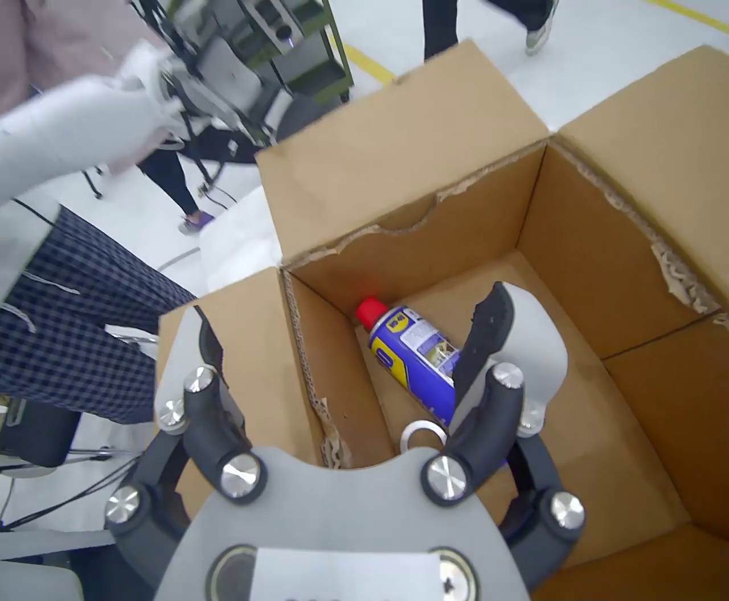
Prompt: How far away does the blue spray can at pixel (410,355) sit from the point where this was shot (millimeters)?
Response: 252 mm.

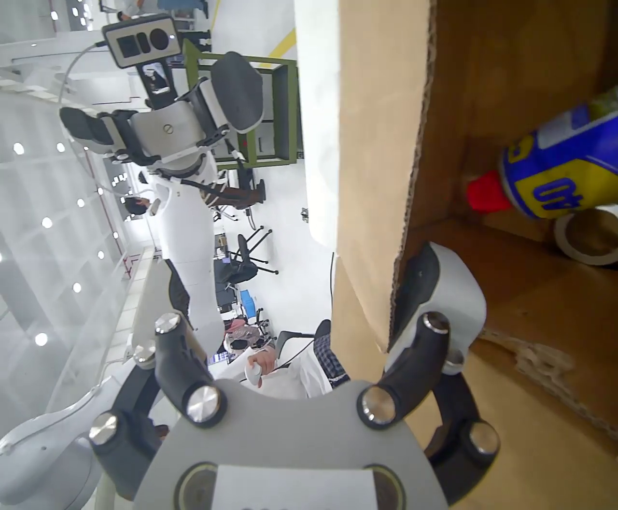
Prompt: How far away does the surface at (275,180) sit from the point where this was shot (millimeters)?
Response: 2611 mm.

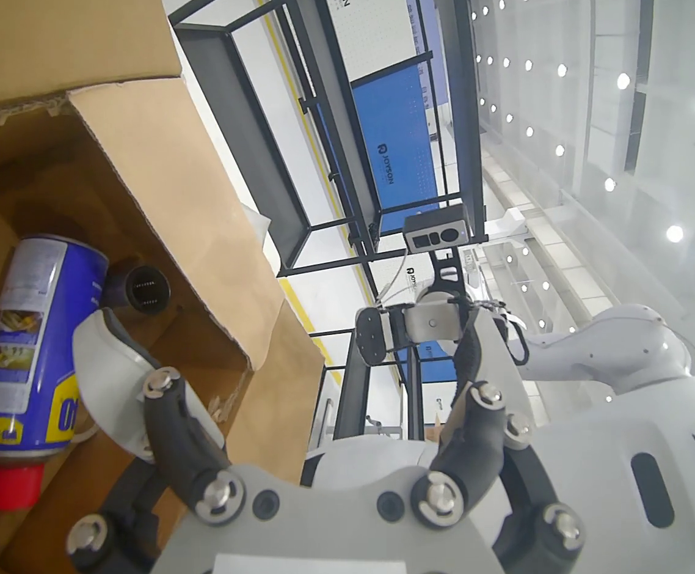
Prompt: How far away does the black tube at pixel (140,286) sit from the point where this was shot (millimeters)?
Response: 277 mm.

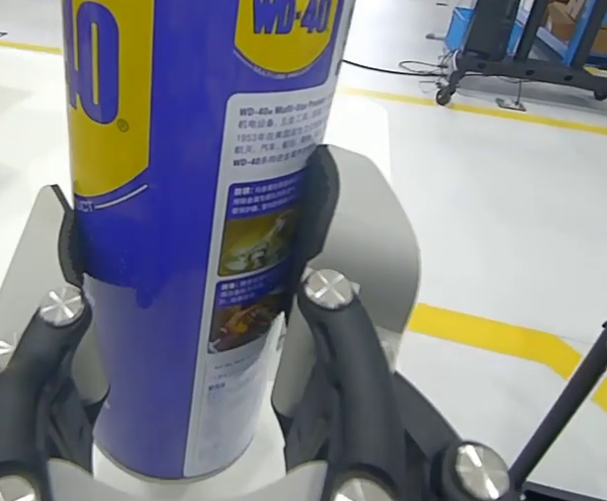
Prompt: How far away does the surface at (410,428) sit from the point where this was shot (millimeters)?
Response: 83 mm.

